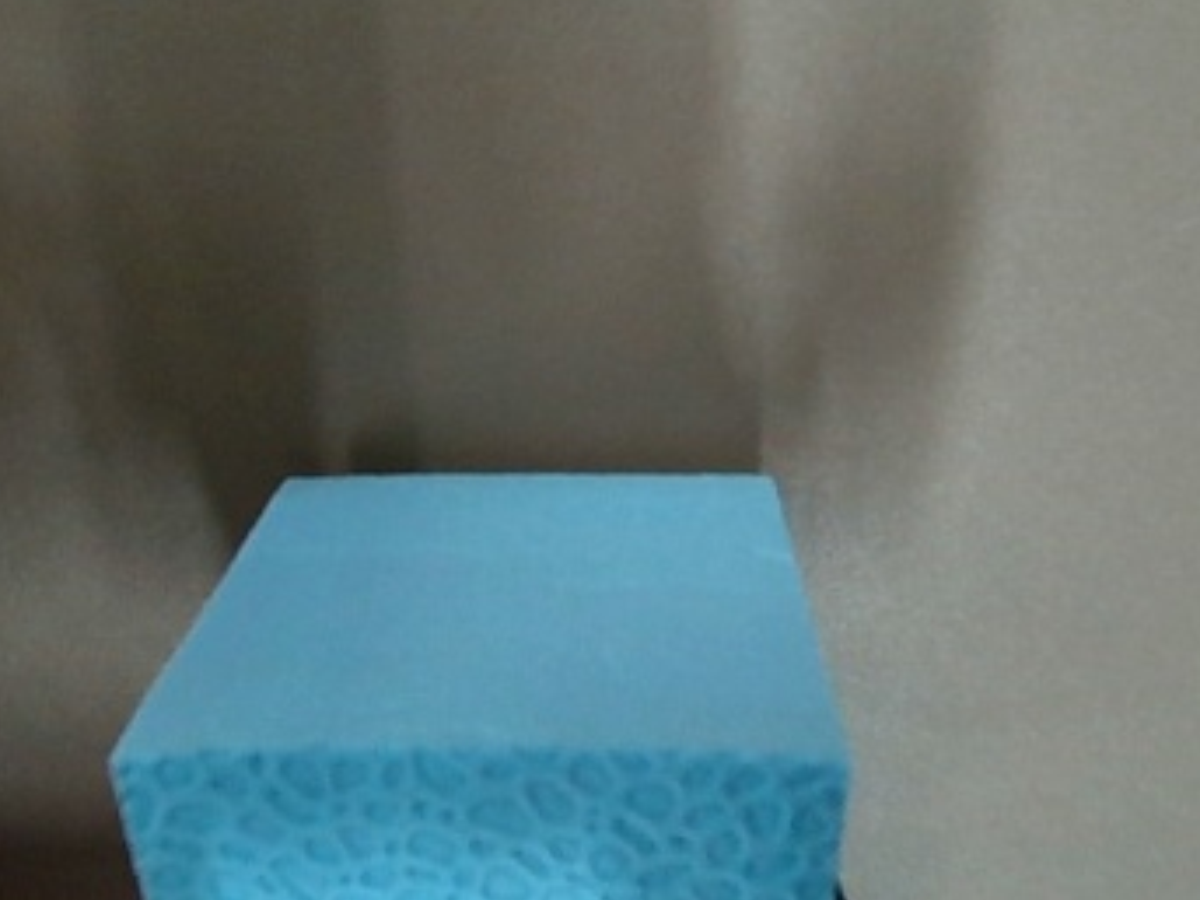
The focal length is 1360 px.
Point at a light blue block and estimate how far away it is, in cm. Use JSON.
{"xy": [481, 772], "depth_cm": 11.0}
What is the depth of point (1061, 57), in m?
0.15
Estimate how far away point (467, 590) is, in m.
0.14
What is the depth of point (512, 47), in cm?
14.9
